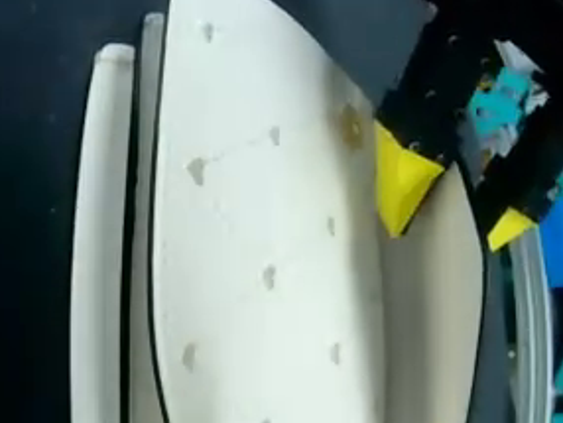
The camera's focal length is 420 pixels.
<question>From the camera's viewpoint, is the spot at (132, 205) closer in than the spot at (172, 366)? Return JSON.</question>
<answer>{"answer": false}</answer>
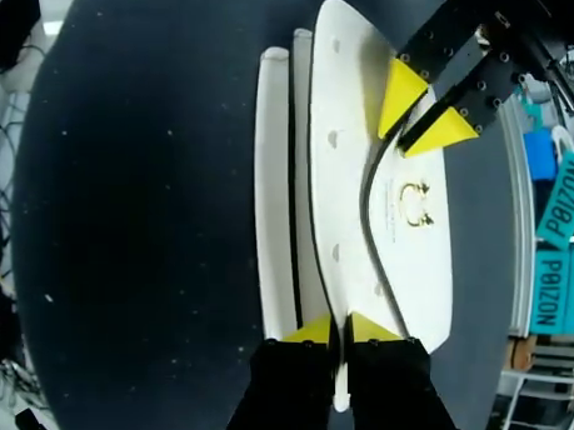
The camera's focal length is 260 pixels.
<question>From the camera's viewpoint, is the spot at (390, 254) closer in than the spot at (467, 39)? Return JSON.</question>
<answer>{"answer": false}</answer>
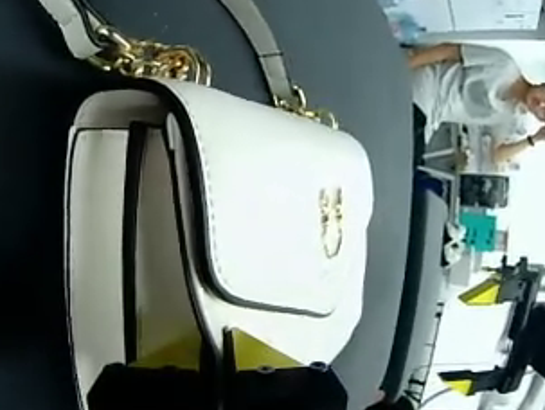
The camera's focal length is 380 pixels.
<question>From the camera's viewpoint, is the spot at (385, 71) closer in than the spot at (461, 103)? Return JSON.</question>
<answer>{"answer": true}</answer>
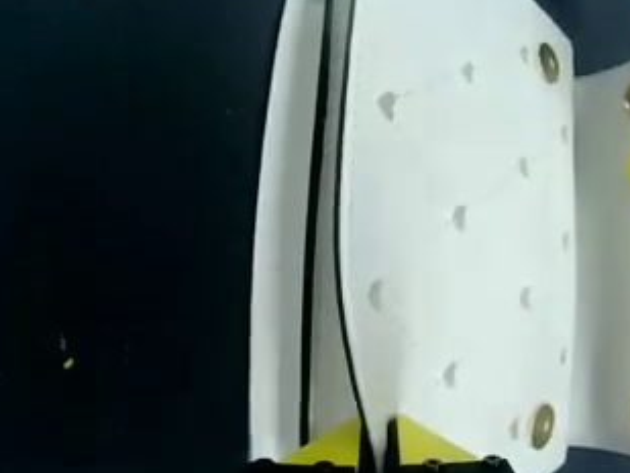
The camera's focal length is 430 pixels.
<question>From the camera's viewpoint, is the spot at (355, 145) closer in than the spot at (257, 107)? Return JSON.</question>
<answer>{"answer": true}</answer>
